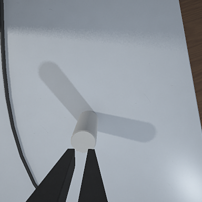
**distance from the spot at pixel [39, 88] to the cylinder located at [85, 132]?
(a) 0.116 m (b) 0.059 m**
(a) 0.116 m

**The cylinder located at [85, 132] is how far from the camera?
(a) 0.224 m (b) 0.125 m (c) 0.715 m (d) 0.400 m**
(a) 0.224 m

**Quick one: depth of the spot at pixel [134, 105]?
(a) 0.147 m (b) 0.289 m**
(b) 0.289 m

